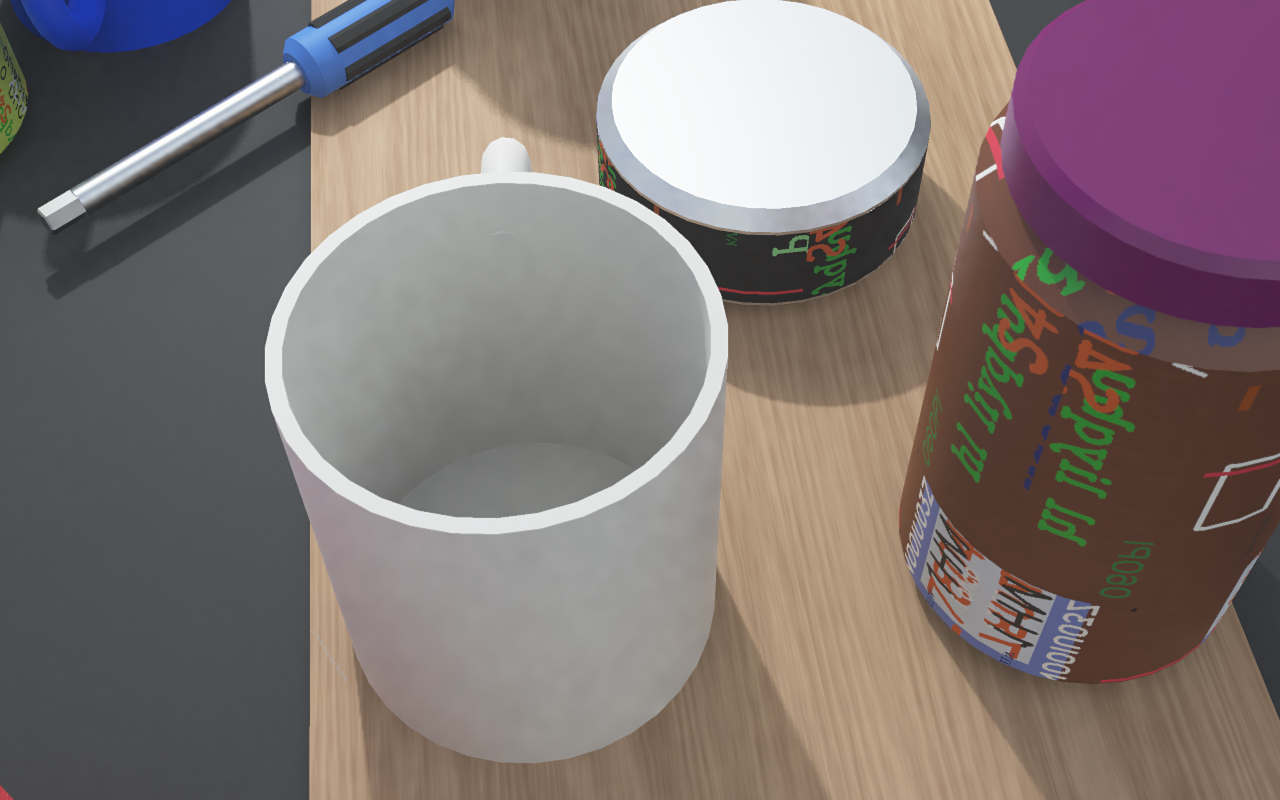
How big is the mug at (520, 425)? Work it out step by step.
Actual size ≈ 12.0 cm
Edges: (437, 182), (627, 734)
Apparent size = sqrt((627 - 437)^2 + (734 - 182)^2) = 584 px
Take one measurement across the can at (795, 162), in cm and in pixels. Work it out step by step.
Actual size ≈ 8.7 cm
Edges: (652, 28), (893, 253)
Apparent size = sqrt((893 - 652)^2 + (253 - 28)^2) = 330 px
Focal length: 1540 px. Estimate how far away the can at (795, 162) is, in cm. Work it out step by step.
Distance from the camera = focal length * actual size / apparent size = 1540 * 8.7 / 330 = 40.6 cm
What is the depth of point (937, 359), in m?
0.299
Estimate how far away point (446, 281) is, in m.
0.314
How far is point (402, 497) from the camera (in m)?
0.356
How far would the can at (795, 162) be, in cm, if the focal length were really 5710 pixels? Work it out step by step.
Distance from the camera = focal length * actual size / apparent size = 5710 * 8.7 / 330 = 150.5 cm
